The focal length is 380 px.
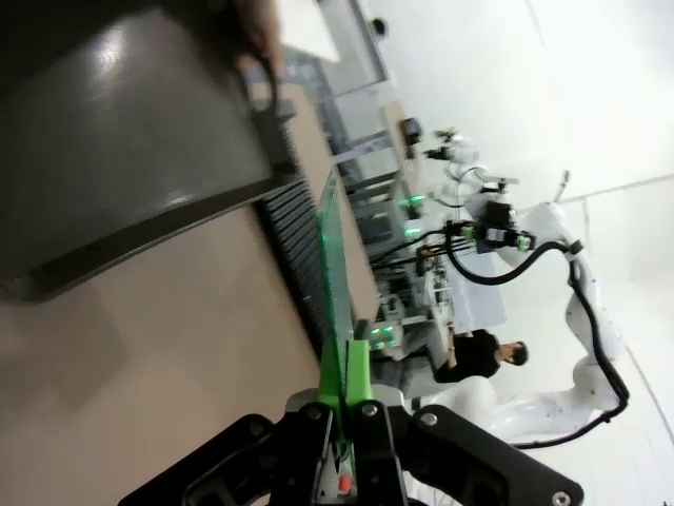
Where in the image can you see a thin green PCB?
(334, 275)

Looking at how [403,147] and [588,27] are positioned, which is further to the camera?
[588,27]

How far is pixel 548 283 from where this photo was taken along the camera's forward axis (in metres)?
4.200

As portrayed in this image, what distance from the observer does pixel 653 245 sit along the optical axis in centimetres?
354.8

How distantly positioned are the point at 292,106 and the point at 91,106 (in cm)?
44.0

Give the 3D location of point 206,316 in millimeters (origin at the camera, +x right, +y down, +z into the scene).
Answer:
(-139, 62, 387)

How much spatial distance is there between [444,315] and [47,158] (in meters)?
2.753

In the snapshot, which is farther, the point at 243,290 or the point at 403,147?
the point at 403,147

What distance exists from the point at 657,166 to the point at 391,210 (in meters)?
3.559

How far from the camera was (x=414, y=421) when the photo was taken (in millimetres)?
102

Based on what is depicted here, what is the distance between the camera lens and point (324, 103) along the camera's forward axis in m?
3.740

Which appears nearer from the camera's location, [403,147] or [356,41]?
[403,147]

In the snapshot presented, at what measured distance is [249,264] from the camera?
0.487m

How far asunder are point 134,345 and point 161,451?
0.321ft

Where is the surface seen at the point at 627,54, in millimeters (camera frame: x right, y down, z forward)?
(3138, -2207, 2821)

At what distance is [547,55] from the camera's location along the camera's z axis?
124.43 inches

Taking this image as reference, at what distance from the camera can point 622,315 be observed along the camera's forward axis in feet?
11.104

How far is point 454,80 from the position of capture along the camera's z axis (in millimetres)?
3562
